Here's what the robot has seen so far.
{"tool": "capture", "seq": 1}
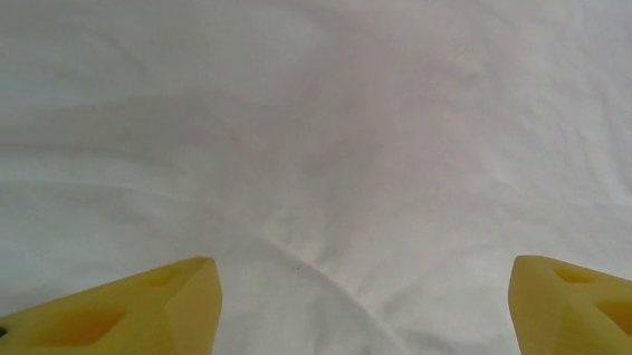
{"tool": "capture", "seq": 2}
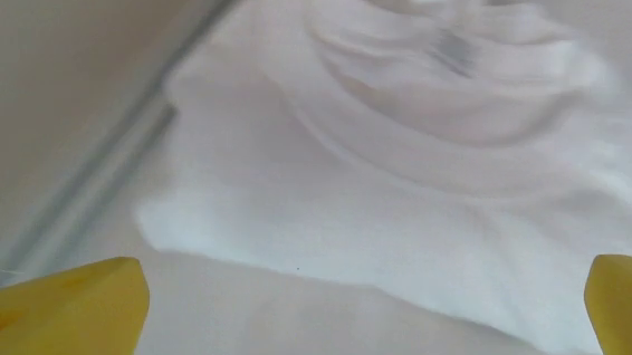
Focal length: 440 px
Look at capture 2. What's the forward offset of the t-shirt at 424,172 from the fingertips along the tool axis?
9.5 centimeters
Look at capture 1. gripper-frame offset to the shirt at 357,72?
left by 0.2 centimeters, then up by 0.2 centimeters, then forward by 12.2 centimeters
